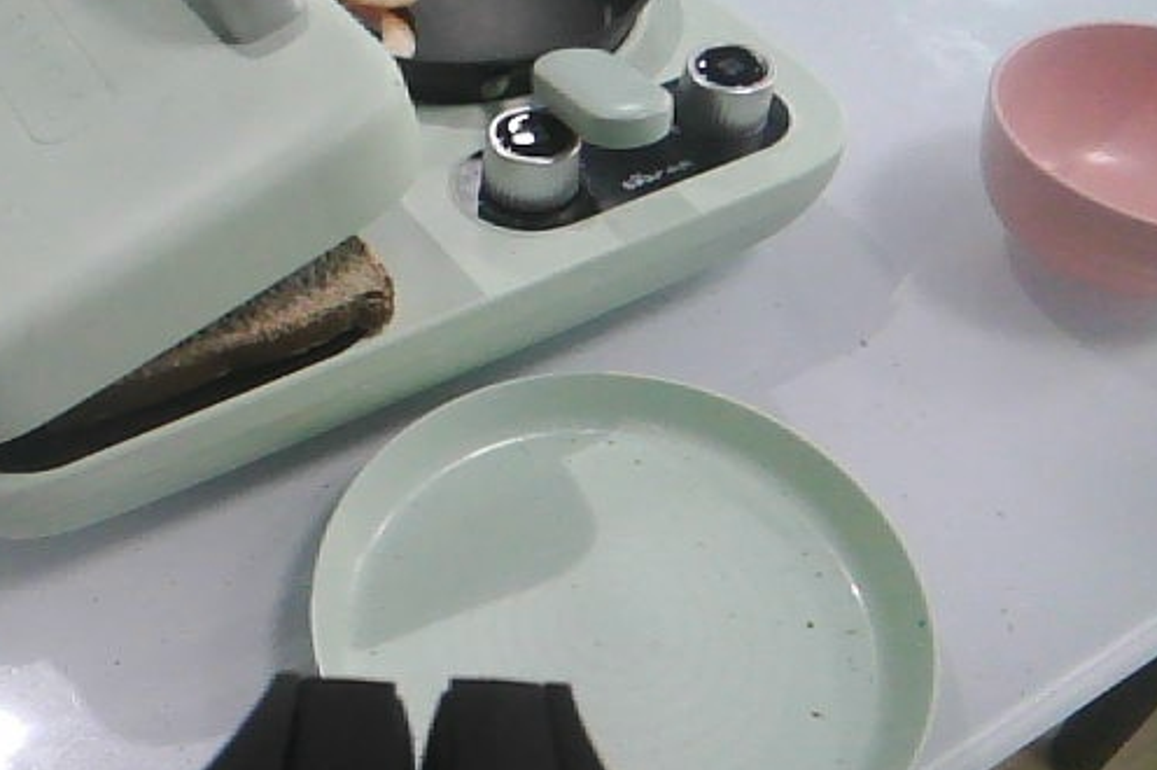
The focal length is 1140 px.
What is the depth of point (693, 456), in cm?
40.0
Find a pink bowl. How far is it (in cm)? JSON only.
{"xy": [1078, 108], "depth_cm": 49.6}
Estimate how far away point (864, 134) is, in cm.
51.9
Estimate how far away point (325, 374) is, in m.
0.35
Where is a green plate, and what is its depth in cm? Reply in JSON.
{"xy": [616, 535], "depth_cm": 38.0}
